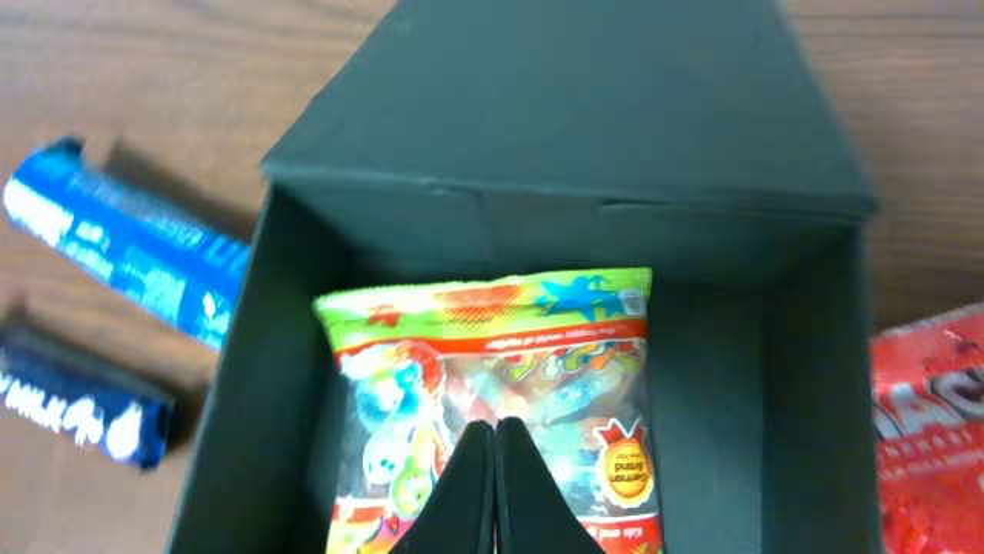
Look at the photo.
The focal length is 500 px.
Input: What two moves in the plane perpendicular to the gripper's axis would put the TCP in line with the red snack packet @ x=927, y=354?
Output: Right by 16.4 centimeters / down by 3.2 centimeters.
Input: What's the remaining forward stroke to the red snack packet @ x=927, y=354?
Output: 8.5 centimeters.
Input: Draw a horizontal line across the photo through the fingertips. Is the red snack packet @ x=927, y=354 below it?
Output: No.
